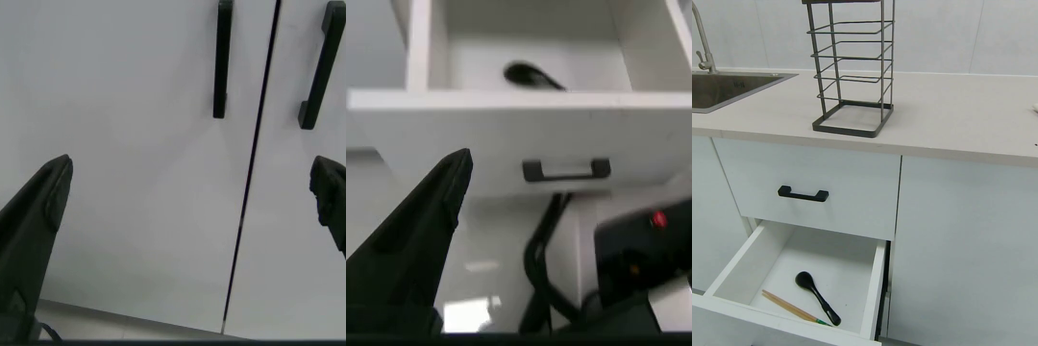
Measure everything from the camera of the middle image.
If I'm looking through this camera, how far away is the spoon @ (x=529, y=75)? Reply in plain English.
Roughly 48.1 centimetres.
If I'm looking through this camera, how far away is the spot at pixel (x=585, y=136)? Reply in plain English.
Roughly 30.6 centimetres.
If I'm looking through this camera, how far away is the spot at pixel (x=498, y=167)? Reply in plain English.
Roughly 35.9 centimetres.
